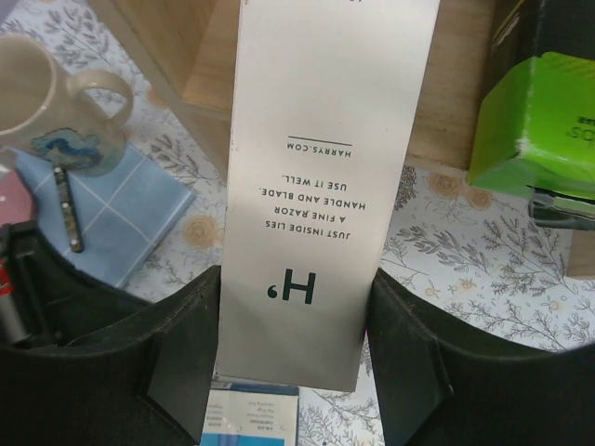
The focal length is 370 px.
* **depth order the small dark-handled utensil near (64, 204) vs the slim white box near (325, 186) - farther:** The small dark-handled utensil
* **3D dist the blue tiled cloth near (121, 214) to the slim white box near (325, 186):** 37cm
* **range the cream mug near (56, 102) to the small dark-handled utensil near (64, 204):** 15cm
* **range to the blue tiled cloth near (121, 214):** 42cm
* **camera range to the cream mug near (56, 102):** 31cm
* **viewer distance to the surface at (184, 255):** 42cm
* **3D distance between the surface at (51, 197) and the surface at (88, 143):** 11cm
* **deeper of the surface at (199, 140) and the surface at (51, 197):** The surface at (51, 197)
